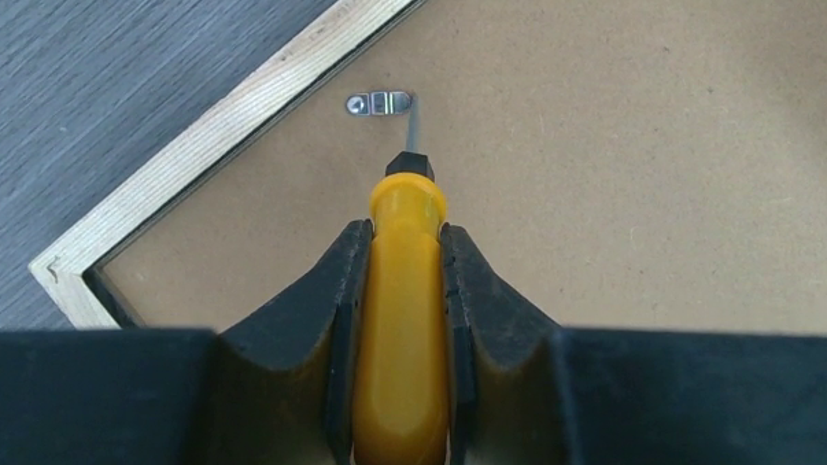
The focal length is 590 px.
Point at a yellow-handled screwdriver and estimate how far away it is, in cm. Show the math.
Position in the image: (406, 295)
Edge pixels: (364, 292), (442, 292)
Span in pixels = 442 - 364 = 78 px
Physical span ~ 1.3 cm
Depth = focal length * physical span / span in pixels = 590 * 1.3 / 78 = 9.8 cm
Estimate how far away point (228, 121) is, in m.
0.201
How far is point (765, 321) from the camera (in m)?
0.204
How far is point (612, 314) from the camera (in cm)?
20.8
